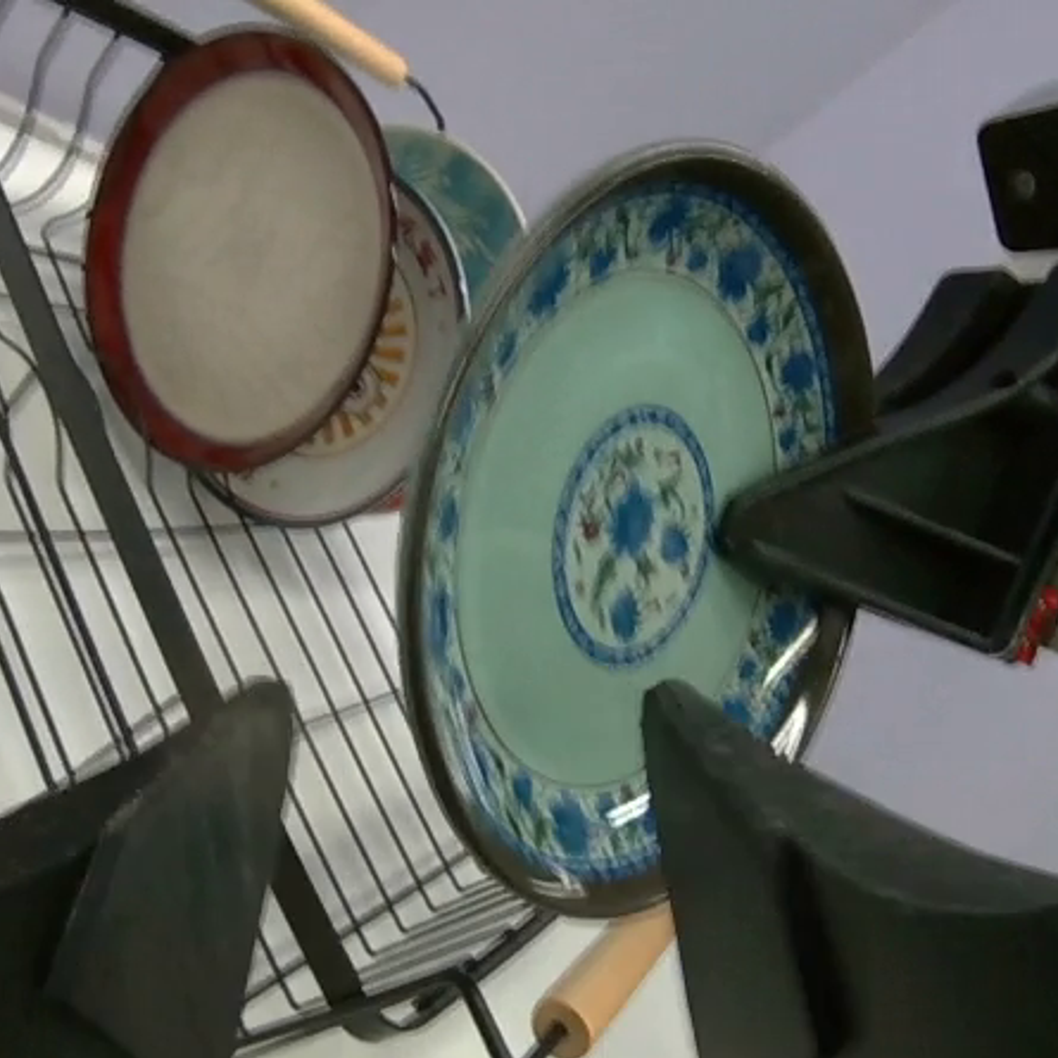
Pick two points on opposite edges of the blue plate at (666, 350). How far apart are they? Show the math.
True size ~ 14.2 cm
Opposite edges: (595, 917), (665, 147)
Size in pixels = sqrt((665 - 595)**2 + (917 - 147)**2) = 773 px
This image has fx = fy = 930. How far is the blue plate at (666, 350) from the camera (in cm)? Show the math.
Distance from the camera = focal length * true size / size in pixels = 930 * 14.2 / 773 = 17.1 cm
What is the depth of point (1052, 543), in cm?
22.3
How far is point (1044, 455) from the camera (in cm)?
22.4
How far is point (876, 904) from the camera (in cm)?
5.6
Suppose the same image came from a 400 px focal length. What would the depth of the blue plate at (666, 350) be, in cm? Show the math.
Distance from the camera = focal length * true size / size in pixels = 400 * 14.2 / 773 = 7.3 cm
